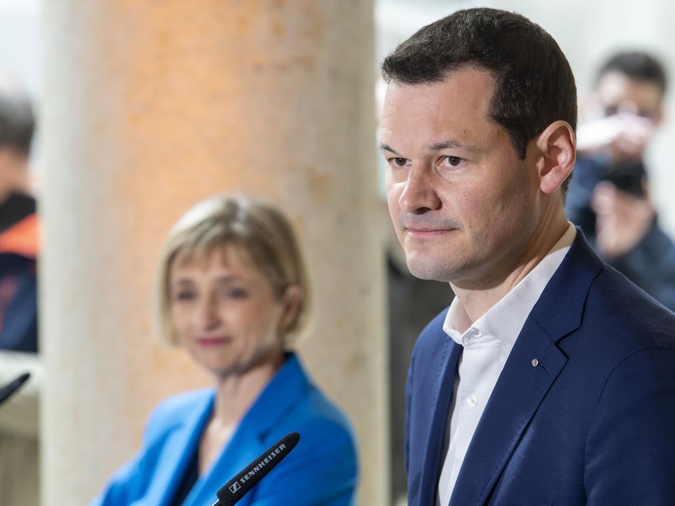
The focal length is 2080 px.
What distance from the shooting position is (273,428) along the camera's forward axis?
459 cm

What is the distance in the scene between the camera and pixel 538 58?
303 centimetres

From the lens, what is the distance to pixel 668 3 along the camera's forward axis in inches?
646

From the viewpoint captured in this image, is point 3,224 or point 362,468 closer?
point 362,468

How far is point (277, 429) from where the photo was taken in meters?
4.56

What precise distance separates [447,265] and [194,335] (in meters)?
1.93

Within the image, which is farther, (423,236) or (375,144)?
(375,144)

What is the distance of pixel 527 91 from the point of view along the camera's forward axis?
2.99 m

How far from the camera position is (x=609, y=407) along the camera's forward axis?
108 inches

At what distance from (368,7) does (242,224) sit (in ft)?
6.03

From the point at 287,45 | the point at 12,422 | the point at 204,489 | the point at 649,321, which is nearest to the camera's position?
the point at 649,321

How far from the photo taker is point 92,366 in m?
6.44

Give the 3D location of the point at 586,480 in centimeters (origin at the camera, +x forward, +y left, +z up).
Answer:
(278, -33, -30)

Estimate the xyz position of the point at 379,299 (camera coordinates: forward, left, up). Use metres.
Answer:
(6.76, -0.14, -0.15)

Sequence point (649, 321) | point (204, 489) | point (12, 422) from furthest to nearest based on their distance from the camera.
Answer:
1. point (12, 422)
2. point (204, 489)
3. point (649, 321)

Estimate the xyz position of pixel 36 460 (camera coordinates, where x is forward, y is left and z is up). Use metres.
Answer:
(7.87, 1.14, -0.79)

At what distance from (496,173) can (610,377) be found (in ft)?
1.23

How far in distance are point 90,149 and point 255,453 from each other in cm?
216

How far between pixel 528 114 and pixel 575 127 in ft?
0.77

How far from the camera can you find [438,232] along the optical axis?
3032mm

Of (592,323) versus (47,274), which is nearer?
(592,323)

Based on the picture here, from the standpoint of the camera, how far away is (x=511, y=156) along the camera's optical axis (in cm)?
301

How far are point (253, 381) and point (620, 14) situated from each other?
1295 centimetres
